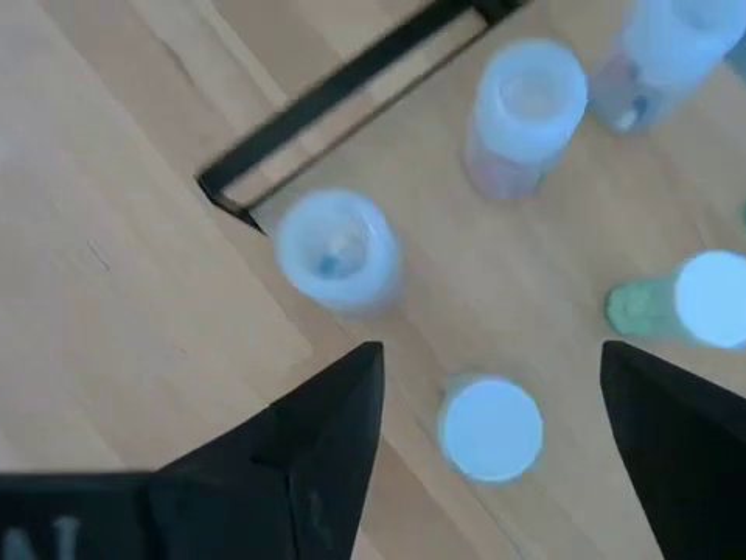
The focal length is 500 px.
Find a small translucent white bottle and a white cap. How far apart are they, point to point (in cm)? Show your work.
Small translucent white bottle: at (529, 109), depth ≈ 14.6 cm
White cap: at (721, 293), depth ≈ 13.8 cm
Offset across the image ≈ 7.5 cm
Depth offset = 14.6 - 13.8 = 0.8 cm
Distance = sqrt(offset across the image^2 + depth offset^2) = sqrt(7.5^2 + 0.8^2) = 7.5 cm
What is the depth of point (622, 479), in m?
0.191
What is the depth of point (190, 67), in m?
0.357
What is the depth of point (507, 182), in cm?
18.0
